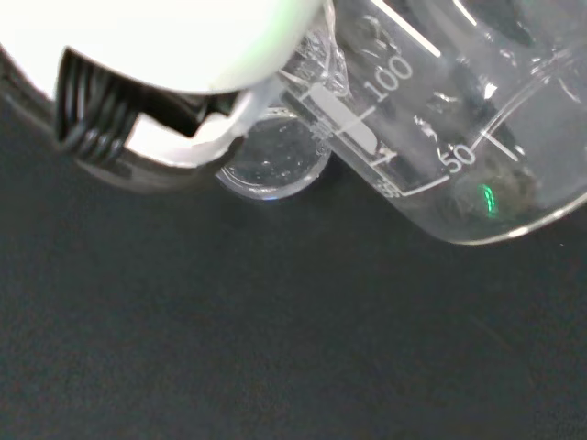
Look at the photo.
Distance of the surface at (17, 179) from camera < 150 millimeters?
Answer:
no
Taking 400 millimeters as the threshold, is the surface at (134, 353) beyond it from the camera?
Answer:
no
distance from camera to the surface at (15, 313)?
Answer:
approx. 277 millimeters
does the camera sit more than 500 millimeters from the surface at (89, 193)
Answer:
no
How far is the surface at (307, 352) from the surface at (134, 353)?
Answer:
approx. 82 millimeters
